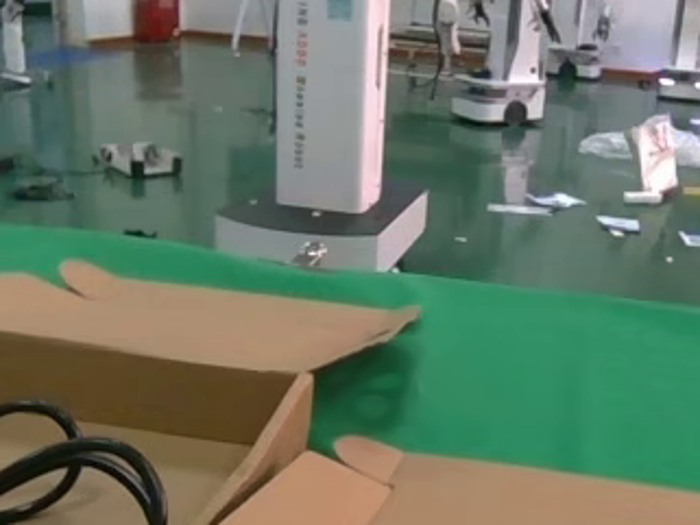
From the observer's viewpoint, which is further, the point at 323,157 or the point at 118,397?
the point at 323,157

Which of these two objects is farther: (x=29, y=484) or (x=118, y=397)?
(x=118, y=397)

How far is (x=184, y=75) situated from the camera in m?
6.916

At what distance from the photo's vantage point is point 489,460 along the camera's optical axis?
0.507 metres

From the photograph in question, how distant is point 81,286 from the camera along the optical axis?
29.12 inches

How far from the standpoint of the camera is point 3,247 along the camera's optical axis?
84.8 cm

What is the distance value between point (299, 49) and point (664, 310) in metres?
2.024

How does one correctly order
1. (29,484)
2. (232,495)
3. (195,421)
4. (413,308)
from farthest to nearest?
(413,308) → (195,421) → (29,484) → (232,495)

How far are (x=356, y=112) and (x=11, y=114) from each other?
11.546ft

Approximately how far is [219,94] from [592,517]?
6.038m

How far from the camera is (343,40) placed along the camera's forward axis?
255.9 cm

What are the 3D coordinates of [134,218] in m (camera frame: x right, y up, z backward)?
(-0.864, 0.176, -3.632)

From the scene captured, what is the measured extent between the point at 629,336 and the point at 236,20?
727.1cm

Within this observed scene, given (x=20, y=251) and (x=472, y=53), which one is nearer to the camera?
(x=20, y=251)

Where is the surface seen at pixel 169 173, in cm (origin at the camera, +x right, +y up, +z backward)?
(-85.7, 43.1, -429.1)

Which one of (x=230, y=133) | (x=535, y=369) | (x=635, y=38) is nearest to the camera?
(x=535, y=369)

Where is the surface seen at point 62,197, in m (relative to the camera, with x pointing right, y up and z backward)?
(-1.225, 0.281, -3.890)

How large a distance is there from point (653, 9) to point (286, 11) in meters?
5.105

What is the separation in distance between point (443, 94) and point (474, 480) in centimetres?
597.0

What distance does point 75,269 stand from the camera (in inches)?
30.06

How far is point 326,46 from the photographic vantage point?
8.448 feet

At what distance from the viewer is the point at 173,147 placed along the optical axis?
4845 millimetres

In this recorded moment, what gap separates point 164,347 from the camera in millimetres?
543
